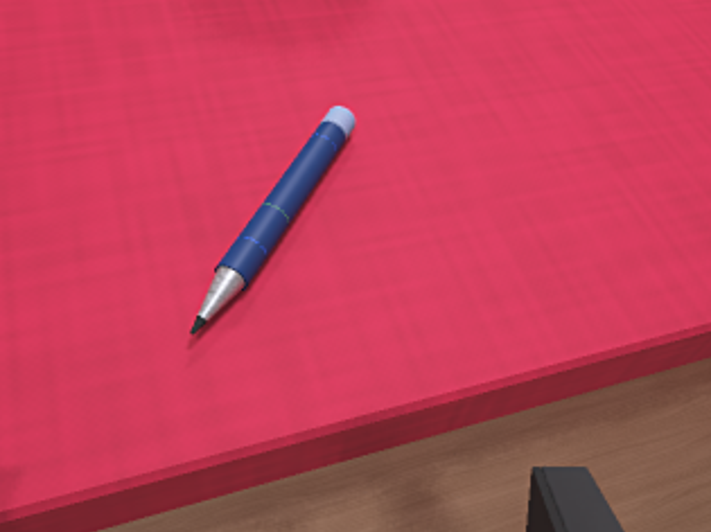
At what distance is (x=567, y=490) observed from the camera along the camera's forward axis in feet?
0.320

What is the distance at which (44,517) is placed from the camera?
172 millimetres

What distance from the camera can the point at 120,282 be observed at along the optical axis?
0.681ft

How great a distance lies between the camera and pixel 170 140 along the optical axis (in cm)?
24.4

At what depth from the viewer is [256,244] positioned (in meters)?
0.208

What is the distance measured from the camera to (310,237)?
0.225m

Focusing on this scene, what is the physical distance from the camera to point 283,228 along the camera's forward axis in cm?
21.8

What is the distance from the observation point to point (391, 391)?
19.6 cm
